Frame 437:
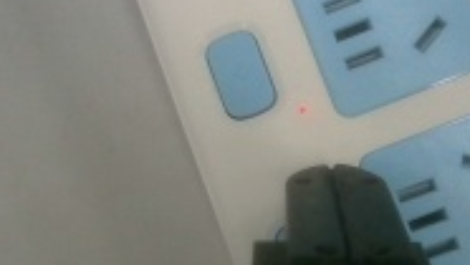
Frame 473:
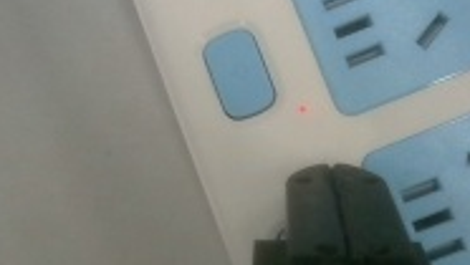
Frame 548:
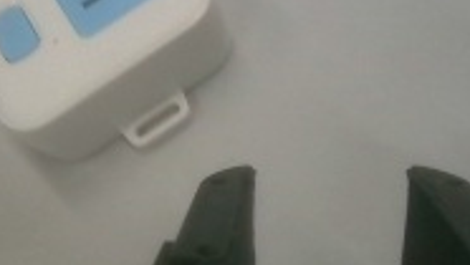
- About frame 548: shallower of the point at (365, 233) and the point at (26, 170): point at (365, 233)
